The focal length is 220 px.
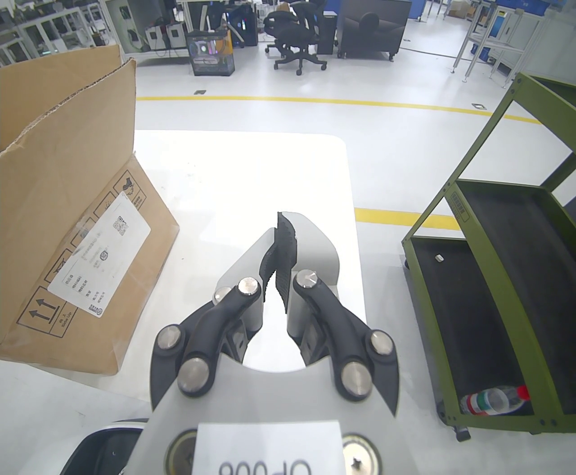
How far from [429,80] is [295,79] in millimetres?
1543

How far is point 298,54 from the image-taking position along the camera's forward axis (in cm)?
235.1

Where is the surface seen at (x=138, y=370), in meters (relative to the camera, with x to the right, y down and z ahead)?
(-0.190, 0.189, 0.284)

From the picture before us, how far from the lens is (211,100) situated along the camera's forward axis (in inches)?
80.70

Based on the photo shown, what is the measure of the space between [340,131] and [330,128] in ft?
0.27

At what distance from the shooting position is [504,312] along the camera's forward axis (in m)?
0.47

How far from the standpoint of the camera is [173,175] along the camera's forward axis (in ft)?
1.60

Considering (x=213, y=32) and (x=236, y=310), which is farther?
(x=213, y=32)

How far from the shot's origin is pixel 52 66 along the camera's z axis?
0.862ft

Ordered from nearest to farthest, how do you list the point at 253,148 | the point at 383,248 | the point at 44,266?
the point at 44,266, the point at 253,148, the point at 383,248

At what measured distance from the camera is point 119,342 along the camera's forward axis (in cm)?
27.3

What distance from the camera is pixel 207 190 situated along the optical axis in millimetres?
460

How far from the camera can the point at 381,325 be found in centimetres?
90.1

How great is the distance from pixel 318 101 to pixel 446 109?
1.23 metres

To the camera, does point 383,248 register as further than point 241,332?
Yes

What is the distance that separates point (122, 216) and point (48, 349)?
0.500 feet

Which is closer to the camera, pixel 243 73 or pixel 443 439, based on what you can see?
pixel 443 439

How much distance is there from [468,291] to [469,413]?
47.2cm

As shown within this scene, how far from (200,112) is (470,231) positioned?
6.961 ft

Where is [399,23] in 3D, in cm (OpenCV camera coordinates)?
(139.2, -239.0, 224.5)

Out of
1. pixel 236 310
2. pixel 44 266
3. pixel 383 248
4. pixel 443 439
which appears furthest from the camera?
pixel 383 248

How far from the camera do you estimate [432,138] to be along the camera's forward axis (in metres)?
1.64

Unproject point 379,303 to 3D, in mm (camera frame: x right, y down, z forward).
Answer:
(452, 327, 958)
